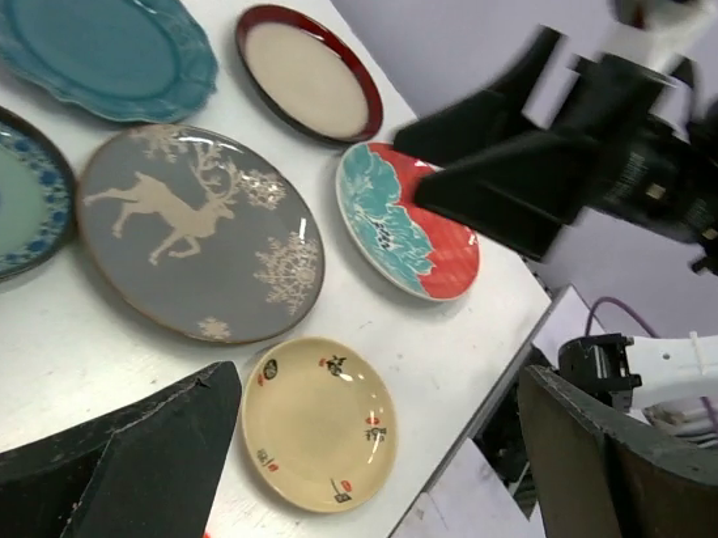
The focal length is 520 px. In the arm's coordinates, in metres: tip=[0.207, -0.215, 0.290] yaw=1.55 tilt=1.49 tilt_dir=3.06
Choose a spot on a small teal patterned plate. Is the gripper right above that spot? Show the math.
Small teal patterned plate: at (30, 182)
Spot straight below the gripper: (130, 527)
Gap right in the image ≈ -0.137 m
Gap up in the image ≈ 0.221 m
Image right, in the arm's axes = (cos(yaw), sin(yaw)) = (cos(1.55), sin(1.55)) = (0.021, 1.000)
Image up, in the arm's axes = (-sin(yaw), cos(yaw)) = (-1.000, 0.021)
Move = gap right × image right + gap up × image up = -0.137 × (0.021, 1.000) + 0.221 × (-1.000, 0.021) = (-0.224, -0.132) m
Goal = tip + move = (0.207, -0.215) + (-0.224, -0.132) = (-0.017, -0.347) m
Length of the move = √((-0.224)² + (-0.132)²) = 0.260 m
Lined up (within 0.02 m)? 0.260 ≥ 0.02, so no
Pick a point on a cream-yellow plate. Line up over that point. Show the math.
Cream-yellow plate: at (318, 414)
Spot straight below the gripper: (130, 527)
Gap right in the image ≈ 0.125 m
Gap up in the image ≈ 0.111 m
Image right, in the arm's axes = (cos(yaw), sin(yaw)) = (cos(1.55), sin(1.55)) = (0.021, 1.000)
Image up, in the arm's axes = (-sin(yaw), cos(yaw)) = (-1.000, 0.021)
Move = gap right × image right + gap up × image up = 0.125 × (0.021, 1.000) + 0.111 × (-1.000, 0.021) = (-0.108, 0.127) m
Goal = tip + move = (0.207, -0.215) + (-0.108, 0.127) = (0.099, -0.088) m
Length of the move = √((-0.108)² + 0.127²) = 0.167 m
Already lined up (within 0.02 m)? 0.167 ≥ 0.02, so no
